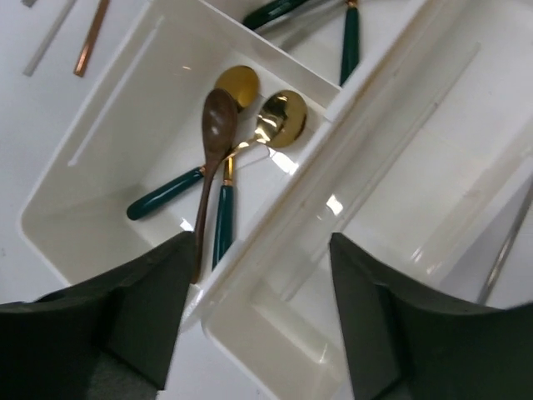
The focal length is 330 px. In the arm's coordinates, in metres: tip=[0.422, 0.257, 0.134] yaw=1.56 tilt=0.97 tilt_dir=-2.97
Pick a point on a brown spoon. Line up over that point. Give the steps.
Brown spoon: at (218, 125)
Going straight down, the gripper lands at: (303, 233)
Offset right in the image ~ -0.061 m
Offset up in the image ~ 0.082 m
Image right, in the arm's axes = (cos(yaw), sin(yaw)) = (cos(1.56), sin(1.56)) = (0.011, 1.000)
Image up, in the arm's axes = (-sin(yaw), cos(yaw)) = (-1.000, 0.011)
Move = offset right * image right + offset up * image up = -0.061 * (0.011, 1.000) + 0.082 * (-1.000, 0.011) = (-0.083, -0.060) m
Target = tip + move = (0.422, 0.257) + (-0.083, -0.060) = (0.339, 0.197) m
Distance to move = sqrt((-0.083)**2 + (-0.060)**2) = 0.102 m
Already lined up (within 0.02 m)? 0.102 >= 0.02, so no
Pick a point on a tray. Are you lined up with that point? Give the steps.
Tray: at (100, 150)
Going straight down, the gripper lands at: (303, 233)
Offset right in the image ~ -0.142 m
Offset up in the image ~ 0.060 m
Image right, in the arm's axes = (cos(yaw), sin(yaw)) = (cos(1.56), sin(1.56)) = (0.011, 1.000)
Image up, in the arm's axes = (-sin(yaw), cos(yaw)) = (-1.000, 0.011)
Move = offset right * image right + offset up * image up = -0.142 * (0.011, 1.000) + 0.060 * (-1.000, 0.011) = (-0.062, -0.141) m
Target = tip + move = (0.422, 0.257) + (-0.062, -0.141) = (0.360, 0.116) m
Distance to move = sqrt((-0.062)**2 + (-0.141)**2) = 0.154 m
Lined up (within 0.02 m)? 0.154 >= 0.02, so no
